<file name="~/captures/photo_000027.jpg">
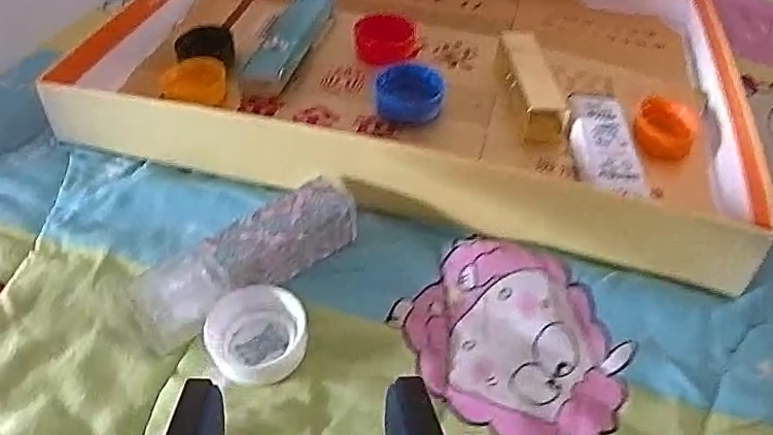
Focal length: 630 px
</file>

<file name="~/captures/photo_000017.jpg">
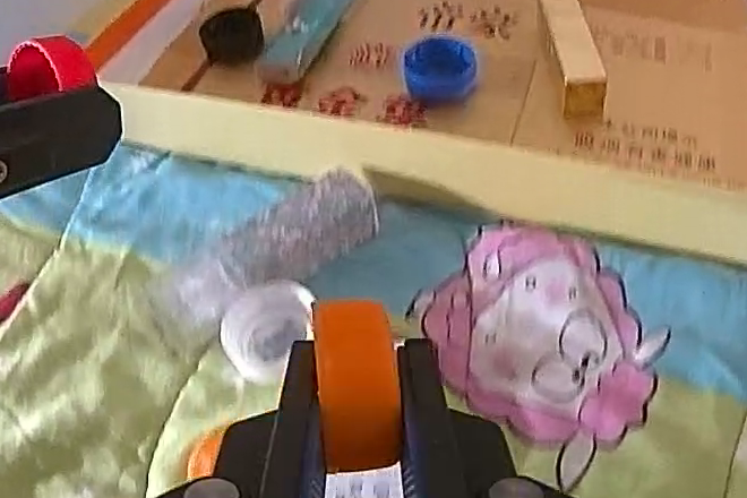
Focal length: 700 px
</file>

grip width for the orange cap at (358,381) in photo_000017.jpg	12 mm
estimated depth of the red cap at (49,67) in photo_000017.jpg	155 mm
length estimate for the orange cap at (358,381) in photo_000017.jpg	27 mm
